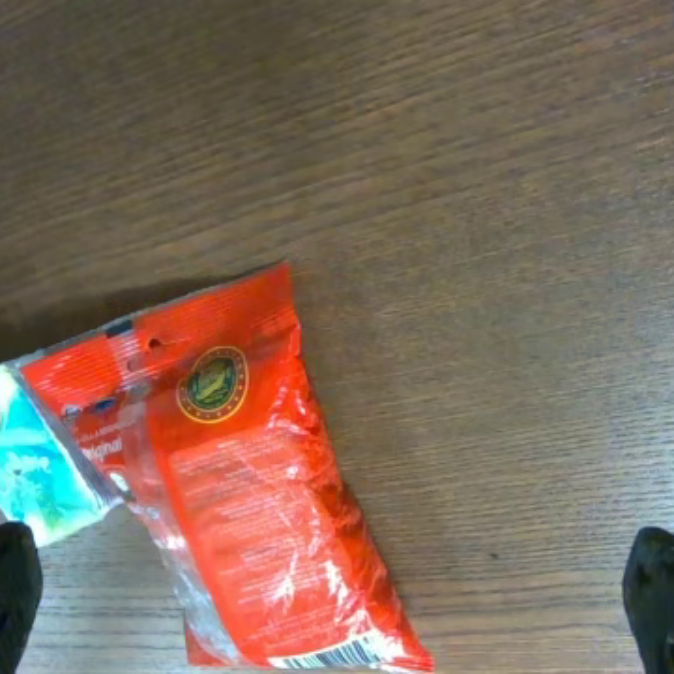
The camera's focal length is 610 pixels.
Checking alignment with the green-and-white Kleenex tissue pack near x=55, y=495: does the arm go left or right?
Left.

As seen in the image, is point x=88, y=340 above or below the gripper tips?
Point x=88, y=340 appears above the gripper tips in the image.

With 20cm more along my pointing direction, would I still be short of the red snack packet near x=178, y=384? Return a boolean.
False

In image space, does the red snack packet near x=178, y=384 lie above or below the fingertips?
In the image, the red snack packet near x=178, y=384 is above the fingertips.

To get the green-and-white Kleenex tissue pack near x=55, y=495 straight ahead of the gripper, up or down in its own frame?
Move down.

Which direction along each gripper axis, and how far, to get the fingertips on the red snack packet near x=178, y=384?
Shift 55mm to the left, 35mm down and 118mm forward.

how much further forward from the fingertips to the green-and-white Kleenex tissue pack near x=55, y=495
About 119mm, forward only.

